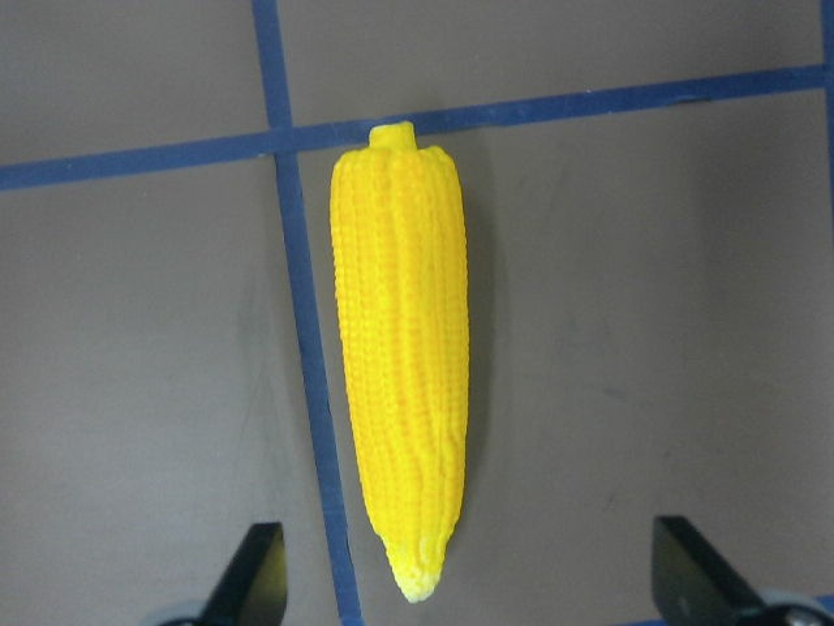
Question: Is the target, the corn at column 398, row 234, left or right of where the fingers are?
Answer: left

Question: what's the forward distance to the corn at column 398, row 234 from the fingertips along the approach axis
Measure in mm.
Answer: 56 mm

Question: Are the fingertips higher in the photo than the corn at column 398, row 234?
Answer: no

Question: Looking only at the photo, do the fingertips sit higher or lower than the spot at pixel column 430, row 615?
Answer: higher

